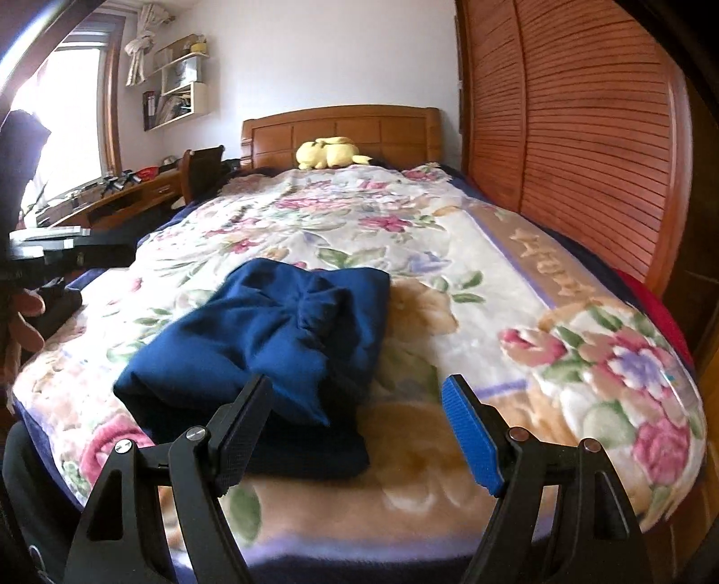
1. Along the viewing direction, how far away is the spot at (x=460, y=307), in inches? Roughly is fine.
16 inches.
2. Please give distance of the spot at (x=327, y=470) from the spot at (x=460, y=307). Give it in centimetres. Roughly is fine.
30 centimetres.
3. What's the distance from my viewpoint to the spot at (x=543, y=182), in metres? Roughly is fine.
0.73 metres.
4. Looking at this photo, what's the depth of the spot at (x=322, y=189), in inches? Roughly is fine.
51 inches.
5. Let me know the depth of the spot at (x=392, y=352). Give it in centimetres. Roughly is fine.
33 centimetres.
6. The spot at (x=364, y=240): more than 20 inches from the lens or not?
Yes.
